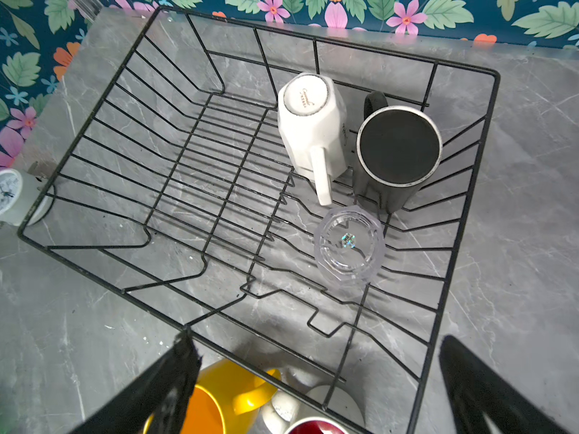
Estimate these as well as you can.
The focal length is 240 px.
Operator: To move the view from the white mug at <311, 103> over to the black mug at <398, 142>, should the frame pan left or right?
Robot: Right
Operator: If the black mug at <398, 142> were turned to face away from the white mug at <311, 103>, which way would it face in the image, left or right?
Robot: Right
